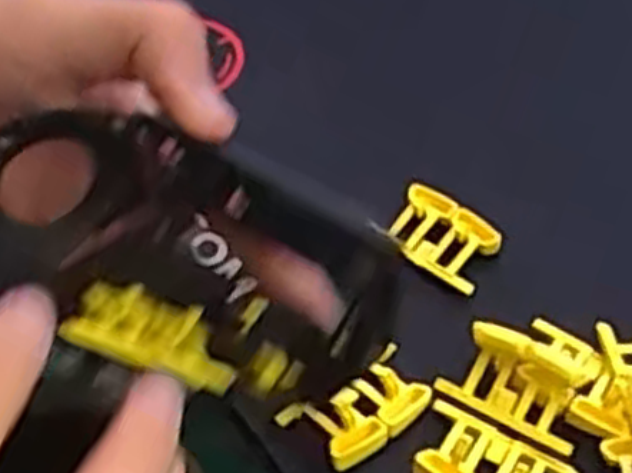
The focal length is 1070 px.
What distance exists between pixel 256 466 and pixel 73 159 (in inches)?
4.11

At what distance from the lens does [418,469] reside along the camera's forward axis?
11.87 inches

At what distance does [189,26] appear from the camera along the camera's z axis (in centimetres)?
25.1

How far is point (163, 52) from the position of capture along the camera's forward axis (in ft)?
0.821

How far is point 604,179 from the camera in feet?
1.839

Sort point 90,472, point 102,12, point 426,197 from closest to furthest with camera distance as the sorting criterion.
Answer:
point 90,472 → point 102,12 → point 426,197

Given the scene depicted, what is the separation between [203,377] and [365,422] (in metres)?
0.058

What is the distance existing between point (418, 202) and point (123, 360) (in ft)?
0.438

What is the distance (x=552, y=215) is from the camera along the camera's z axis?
591 millimetres

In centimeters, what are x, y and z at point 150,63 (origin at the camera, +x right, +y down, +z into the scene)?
(-3.9, -4.1, 25.3)

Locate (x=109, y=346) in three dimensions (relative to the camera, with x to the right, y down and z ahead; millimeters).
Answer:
(-52, 28, 266)

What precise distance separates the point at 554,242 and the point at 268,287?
33.8 centimetres

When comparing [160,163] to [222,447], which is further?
[222,447]

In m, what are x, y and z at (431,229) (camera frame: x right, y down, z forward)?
(0.039, -0.002, 0.361)

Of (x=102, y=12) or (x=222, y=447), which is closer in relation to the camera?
(x=102, y=12)

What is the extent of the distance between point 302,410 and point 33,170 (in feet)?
0.343

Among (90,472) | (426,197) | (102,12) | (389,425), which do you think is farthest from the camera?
(426,197)

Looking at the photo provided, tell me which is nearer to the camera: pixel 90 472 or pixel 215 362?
pixel 90 472

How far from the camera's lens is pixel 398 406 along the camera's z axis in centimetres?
31.2

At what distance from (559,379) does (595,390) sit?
1.4 cm

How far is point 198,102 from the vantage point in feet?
0.831

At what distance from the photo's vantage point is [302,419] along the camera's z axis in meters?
0.311

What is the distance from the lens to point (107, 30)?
255 millimetres
